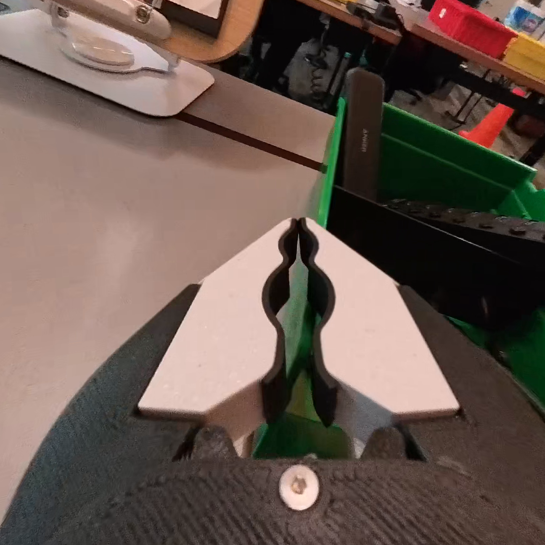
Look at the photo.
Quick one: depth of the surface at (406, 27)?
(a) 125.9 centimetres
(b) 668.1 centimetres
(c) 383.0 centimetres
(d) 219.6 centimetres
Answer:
(a) 125.9 centimetres
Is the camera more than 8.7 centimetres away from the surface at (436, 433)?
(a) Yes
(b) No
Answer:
(b) No
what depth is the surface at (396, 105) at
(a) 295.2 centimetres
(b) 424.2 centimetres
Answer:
(a) 295.2 centimetres
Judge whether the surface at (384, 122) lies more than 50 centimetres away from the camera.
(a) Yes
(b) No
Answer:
(b) No
